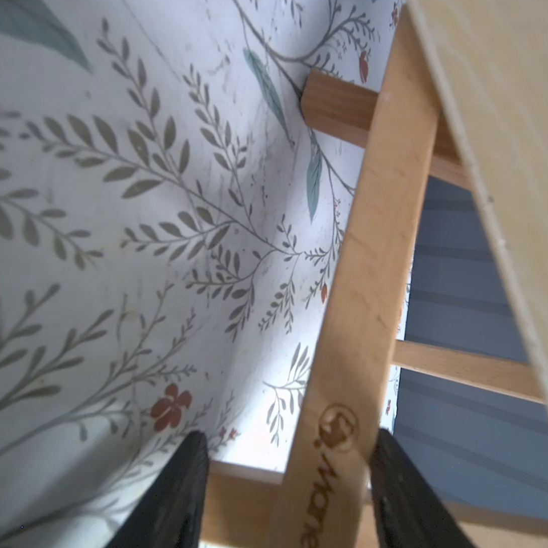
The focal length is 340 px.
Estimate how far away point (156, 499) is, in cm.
6.9
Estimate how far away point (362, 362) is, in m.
0.092
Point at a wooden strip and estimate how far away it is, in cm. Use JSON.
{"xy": [321, 496], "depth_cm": 8.4}
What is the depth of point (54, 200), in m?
0.073
